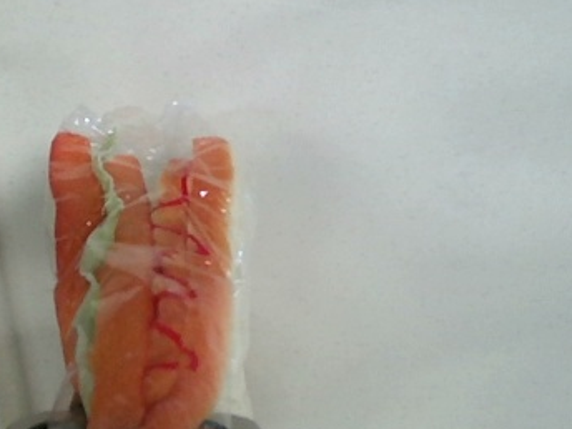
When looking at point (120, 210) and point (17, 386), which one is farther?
point (17, 386)

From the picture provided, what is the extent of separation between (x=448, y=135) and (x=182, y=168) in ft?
0.428

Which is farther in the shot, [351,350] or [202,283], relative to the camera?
[351,350]

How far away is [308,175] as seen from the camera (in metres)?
0.245

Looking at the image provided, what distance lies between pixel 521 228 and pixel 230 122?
12.1cm

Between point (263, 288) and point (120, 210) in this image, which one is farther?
point (263, 288)

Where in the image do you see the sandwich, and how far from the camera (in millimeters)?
(145, 290), 126 millimeters

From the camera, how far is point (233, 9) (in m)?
0.229

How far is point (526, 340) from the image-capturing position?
274 mm

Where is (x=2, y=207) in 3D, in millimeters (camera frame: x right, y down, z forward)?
(-104, -3, 225)

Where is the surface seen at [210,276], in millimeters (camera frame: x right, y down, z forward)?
(-16, 13, 131)

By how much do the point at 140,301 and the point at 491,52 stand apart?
181mm

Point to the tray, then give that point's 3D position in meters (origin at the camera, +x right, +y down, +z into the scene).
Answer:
(458, 105), at (0.064, -0.041, 0.251)

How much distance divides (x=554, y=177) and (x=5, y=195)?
0.208m

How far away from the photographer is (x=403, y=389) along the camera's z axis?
26.8cm

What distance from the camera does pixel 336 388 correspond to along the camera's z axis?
0.262 meters

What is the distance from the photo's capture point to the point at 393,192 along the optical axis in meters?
0.252

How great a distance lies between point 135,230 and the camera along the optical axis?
0.462 feet

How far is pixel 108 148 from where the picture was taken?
0.544ft
